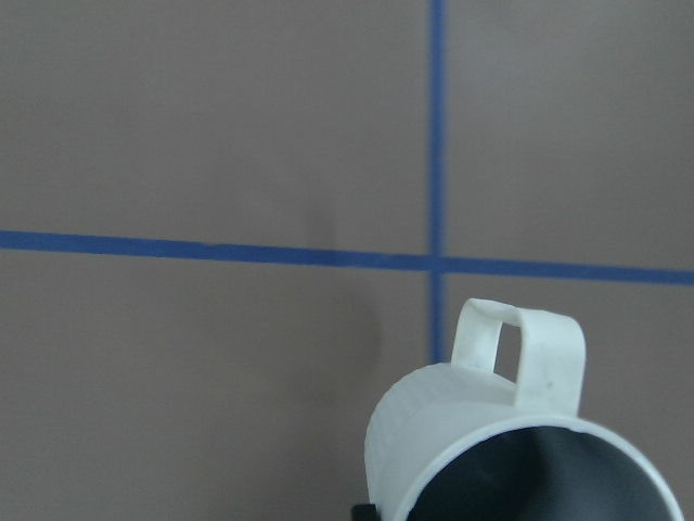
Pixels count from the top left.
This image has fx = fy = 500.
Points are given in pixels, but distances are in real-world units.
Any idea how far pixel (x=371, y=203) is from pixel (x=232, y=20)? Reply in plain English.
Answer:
Around 138 mm.
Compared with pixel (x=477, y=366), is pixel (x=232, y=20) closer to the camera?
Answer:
No.
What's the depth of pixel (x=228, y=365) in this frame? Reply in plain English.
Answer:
296 mm or so.
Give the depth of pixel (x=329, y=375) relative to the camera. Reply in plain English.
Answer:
Roughly 307 mm from the viewpoint.
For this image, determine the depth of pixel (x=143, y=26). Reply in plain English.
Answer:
293 mm or so.
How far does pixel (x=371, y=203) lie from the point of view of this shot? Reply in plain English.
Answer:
Maybe 316 mm.
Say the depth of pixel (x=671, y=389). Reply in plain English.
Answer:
Roughly 352 mm.
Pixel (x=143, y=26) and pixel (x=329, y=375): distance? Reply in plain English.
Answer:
Close to 233 mm.
